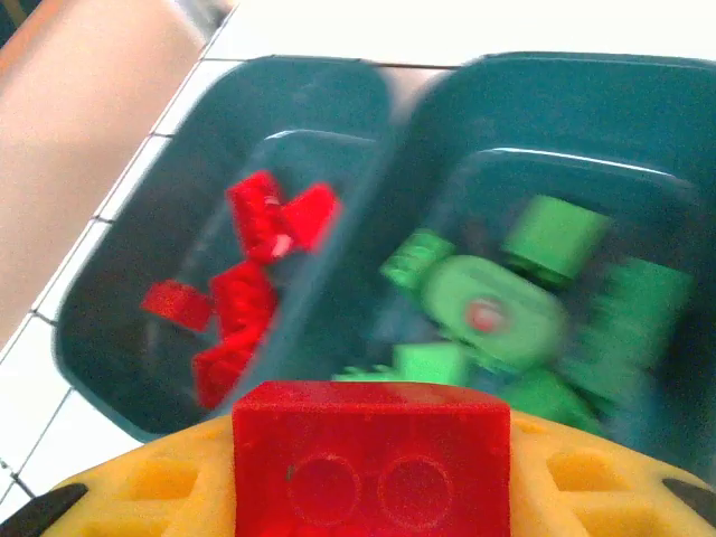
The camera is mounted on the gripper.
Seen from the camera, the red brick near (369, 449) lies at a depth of 64mm.
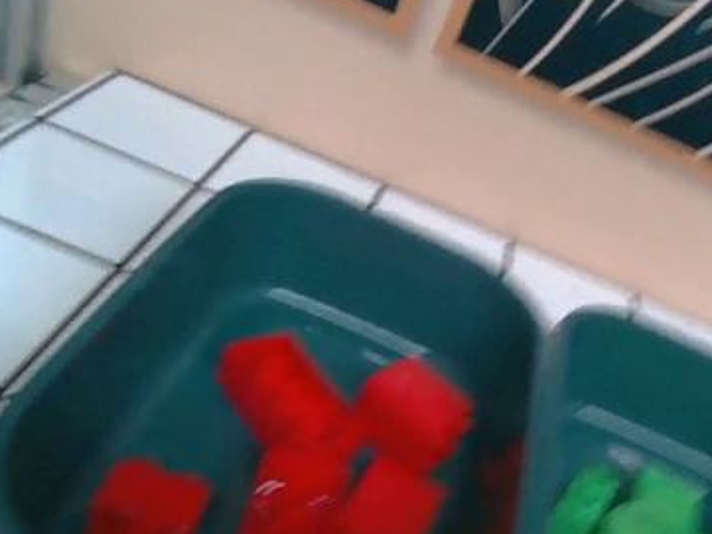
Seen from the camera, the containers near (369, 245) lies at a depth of 393mm.
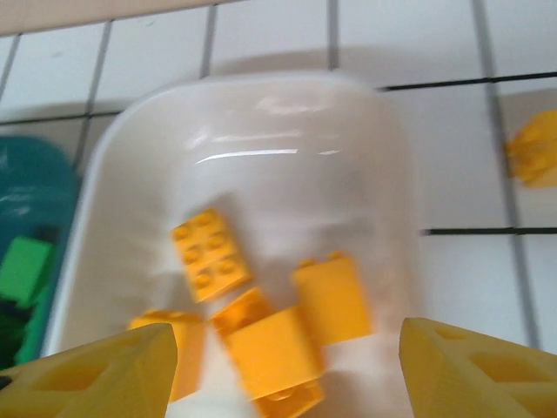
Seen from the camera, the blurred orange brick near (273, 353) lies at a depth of 160mm.
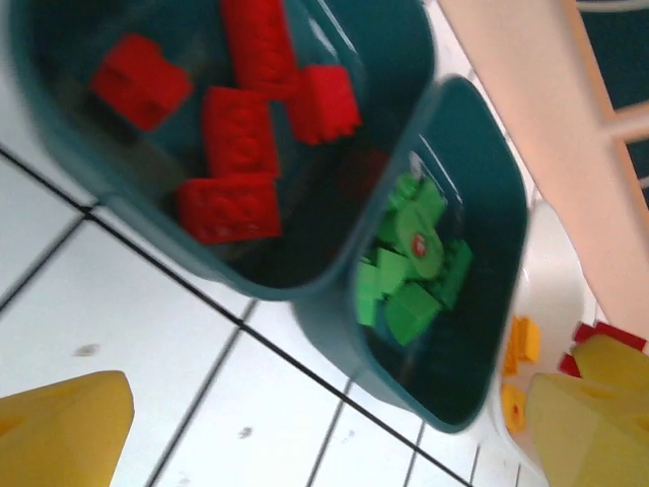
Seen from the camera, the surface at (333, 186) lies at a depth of 258mm.
